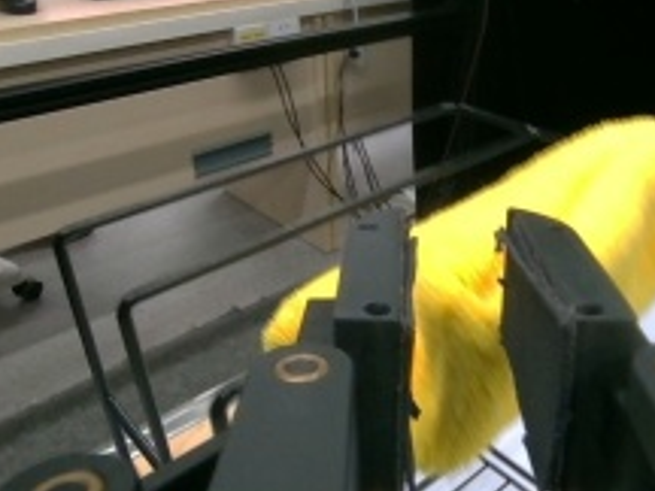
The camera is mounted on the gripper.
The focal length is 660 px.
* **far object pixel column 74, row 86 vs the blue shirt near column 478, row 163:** Not in view
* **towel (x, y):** column 592, row 213
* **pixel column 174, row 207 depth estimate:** 2.16 meters
